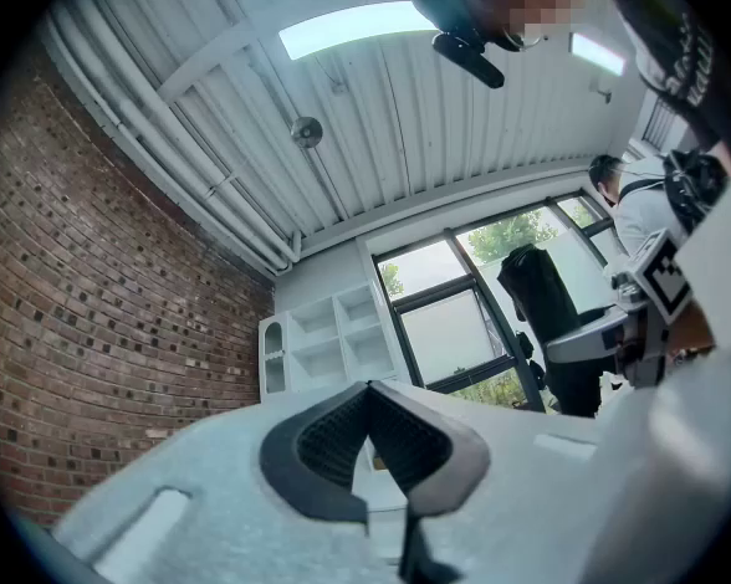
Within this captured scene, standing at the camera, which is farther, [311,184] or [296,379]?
[311,184]

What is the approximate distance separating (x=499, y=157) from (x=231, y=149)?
2.64 meters

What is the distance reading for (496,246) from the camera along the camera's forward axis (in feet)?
6.03

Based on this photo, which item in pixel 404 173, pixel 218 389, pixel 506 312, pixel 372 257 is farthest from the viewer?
pixel 372 257

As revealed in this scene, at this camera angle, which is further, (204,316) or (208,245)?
(208,245)

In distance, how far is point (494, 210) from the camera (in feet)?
6.21

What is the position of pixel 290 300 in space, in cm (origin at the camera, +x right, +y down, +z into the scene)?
(-78.4, 8.4, 188.1)

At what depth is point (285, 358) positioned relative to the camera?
120.0 cm

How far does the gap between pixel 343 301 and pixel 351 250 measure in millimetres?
737

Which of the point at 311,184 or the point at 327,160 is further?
the point at 311,184

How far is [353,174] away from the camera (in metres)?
1.55

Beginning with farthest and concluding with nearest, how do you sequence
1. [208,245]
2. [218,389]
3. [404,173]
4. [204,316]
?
[404,173], [208,245], [204,316], [218,389]

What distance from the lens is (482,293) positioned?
1.59 m

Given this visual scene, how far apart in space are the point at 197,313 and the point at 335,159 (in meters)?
1.60

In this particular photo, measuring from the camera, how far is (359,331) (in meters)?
1.16

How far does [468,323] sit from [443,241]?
988mm

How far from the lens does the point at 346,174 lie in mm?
1567

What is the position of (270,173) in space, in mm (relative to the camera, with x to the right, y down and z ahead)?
(-817, -1021, 1357)

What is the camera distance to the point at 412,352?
1.68 m

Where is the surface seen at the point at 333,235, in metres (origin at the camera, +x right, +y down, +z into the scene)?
(-0.336, -0.601, 1.929)

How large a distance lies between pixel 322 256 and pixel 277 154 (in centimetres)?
108.3

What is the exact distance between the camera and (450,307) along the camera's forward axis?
1786mm

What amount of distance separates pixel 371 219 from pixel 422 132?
96.3cm
